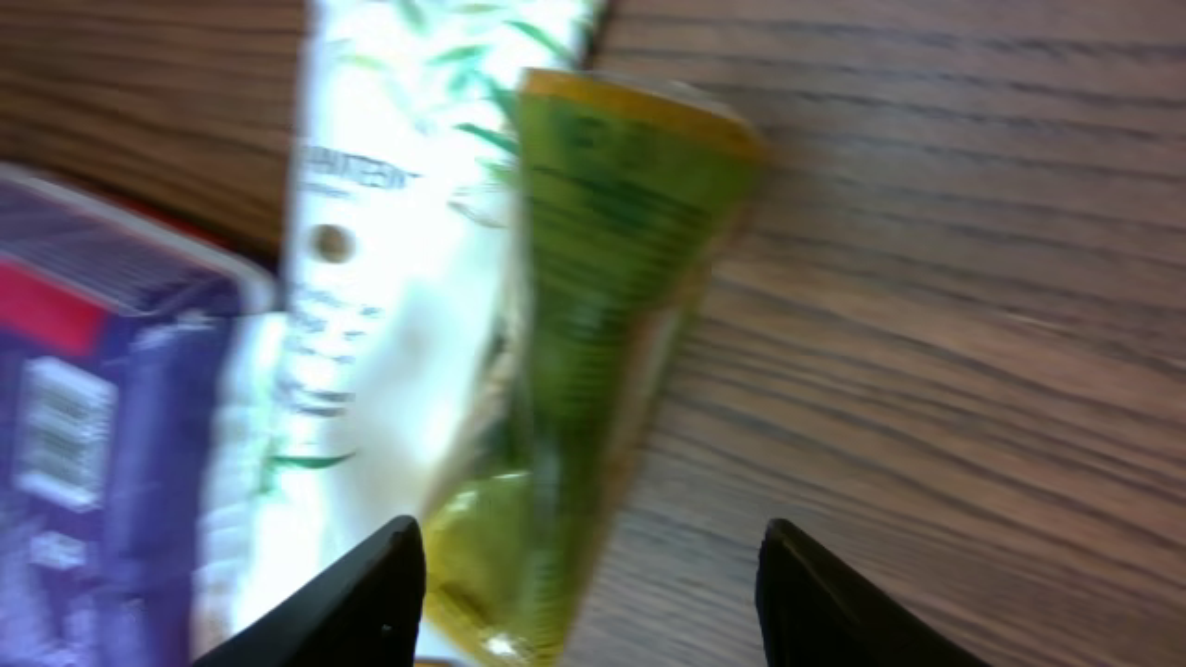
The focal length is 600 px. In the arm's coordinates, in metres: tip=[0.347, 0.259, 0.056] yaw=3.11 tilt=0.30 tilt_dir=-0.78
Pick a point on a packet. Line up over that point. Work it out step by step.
Packet: at (640, 154)
Going straight down, the gripper lands at: (604, 507)
Error right in the picture ≈ 0.006 m
Error up in the picture ≈ 0.061 m
Picture right, in the arm's axes = (cos(yaw), sin(yaw)) = (cos(3.11), sin(3.11)) = (-1.000, 0.032)
Picture up, in the arm's axes = (-sin(yaw), cos(yaw)) = (-0.032, -1.000)
Move = error right × picture right + error up × picture up = 0.006 × (-1.000, 0.032) + 0.061 × (-0.032, -1.000) = (-0.008, -0.061) m
Goal = tip + move = (0.347, 0.259) + (-0.008, -0.061) = (0.339, 0.198) m
Distance to move = √((-0.008)² + (-0.061)²) = 0.062 m
Lined up before moving (within 0.02 m)? 0.062 ≥ 0.02, so no
